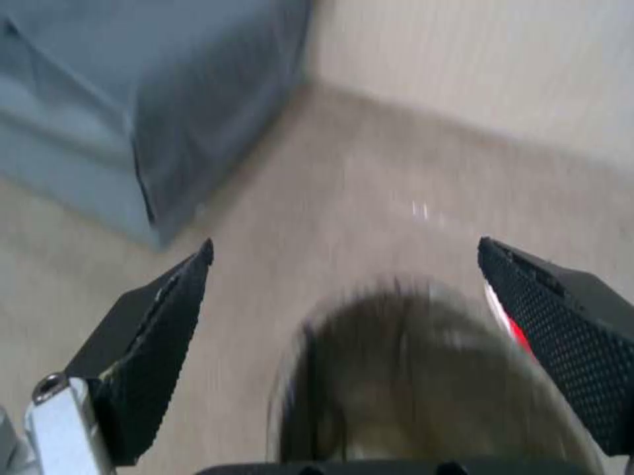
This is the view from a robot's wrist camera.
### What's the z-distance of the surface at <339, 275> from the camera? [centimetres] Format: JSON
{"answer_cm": 69.4}

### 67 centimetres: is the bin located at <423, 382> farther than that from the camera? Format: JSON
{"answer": false}

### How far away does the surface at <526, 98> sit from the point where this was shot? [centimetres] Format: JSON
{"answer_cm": 104.6}

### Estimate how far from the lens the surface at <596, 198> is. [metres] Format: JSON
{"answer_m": 0.952}

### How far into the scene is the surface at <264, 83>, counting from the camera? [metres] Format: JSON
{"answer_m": 0.817}

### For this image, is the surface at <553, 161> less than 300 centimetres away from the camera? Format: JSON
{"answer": true}

